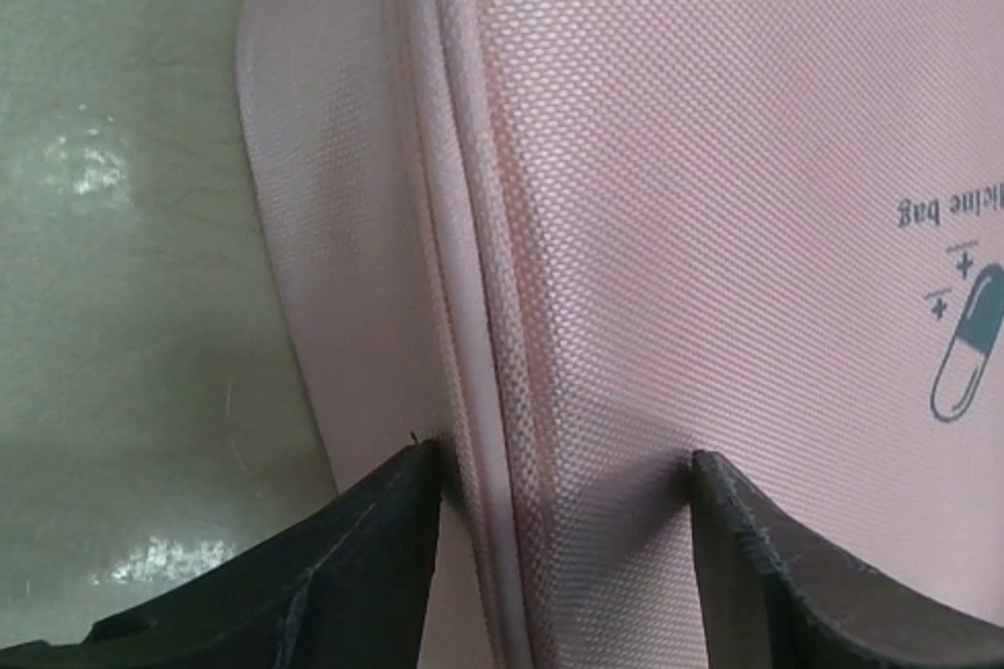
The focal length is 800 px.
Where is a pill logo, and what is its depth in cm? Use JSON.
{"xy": [974, 337], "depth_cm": 20.0}
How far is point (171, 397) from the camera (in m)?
0.167
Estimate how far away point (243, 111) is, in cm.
16.8
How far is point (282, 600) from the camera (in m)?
0.079
